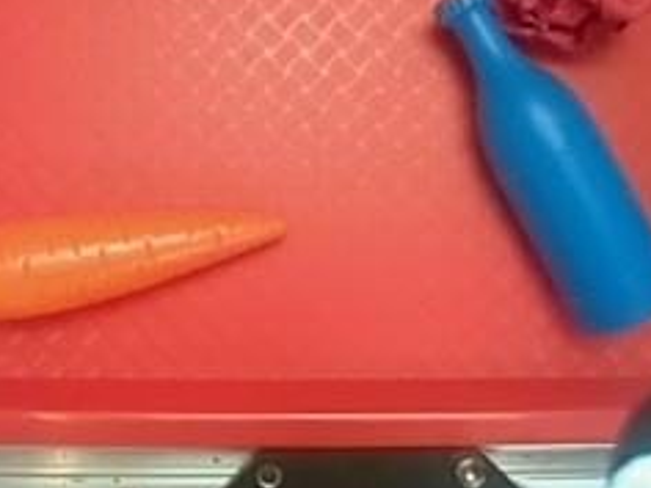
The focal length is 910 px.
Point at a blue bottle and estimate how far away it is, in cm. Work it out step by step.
Location: (555, 164)
Edges: (499, 185), (598, 130)
Apparent size = √((598 − 499)² + (185 − 130)²) = 113 px
Physical size ≈ 3.3 cm
Depth = focal length × physical size ÷ apparent size = 910 × 3.3 ÷ 113 = 26.6 cm
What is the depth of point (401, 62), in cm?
29.3
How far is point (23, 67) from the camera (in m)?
0.289
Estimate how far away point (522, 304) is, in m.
0.290
